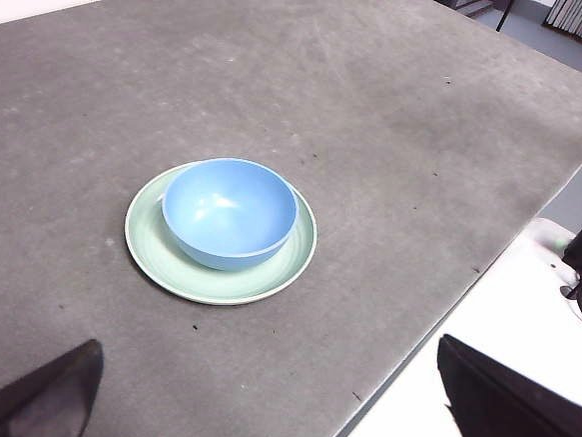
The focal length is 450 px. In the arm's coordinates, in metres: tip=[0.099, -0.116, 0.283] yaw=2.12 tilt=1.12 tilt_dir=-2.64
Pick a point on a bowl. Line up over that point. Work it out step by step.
Bowl: at (230, 211)
Where the gripper would land: below the image
Error right in the image ≈ -0.028 m
Error up in the image ≈ 0.313 m
Image right, in the arm's axes = (cos(yaw), sin(yaw)) = (cos(2.12), sin(2.12)) = (-0.522, 0.853)
Image up, in the arm's axes = (-sin(yaw), cos(yaw)) = (-0.853, -0.522)
Move = error right × image right + error up × image up = -0.028 × (-0.522, 0.853) + 0.313 × (-0.853, -0.522) = (-0.252, -0.187) m
Target = tip + move = (0.099, -0.116) + (-0.252, -0.187) = (-0.153, -0.303) m
Length of the move = √((-0.252)² + (-0.187)²) = 0.314 m
Lined up before the move (within 0.02 m)? 0.314 ≥ 0.02, so no
